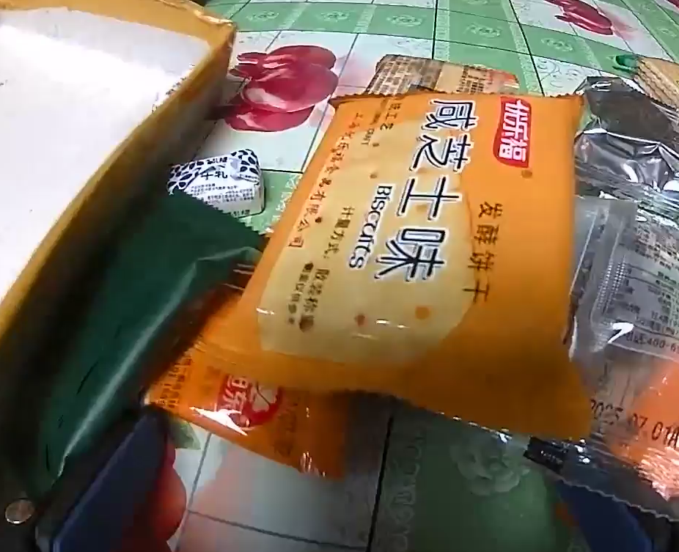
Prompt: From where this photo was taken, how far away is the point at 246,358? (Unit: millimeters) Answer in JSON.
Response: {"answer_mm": 92}

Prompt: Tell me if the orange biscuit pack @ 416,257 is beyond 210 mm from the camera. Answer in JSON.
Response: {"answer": false}

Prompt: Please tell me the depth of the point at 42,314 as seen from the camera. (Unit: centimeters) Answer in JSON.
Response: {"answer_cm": 10}

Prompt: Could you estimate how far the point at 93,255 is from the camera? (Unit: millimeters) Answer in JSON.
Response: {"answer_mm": 115}

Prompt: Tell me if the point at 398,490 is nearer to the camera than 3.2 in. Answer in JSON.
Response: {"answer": false}

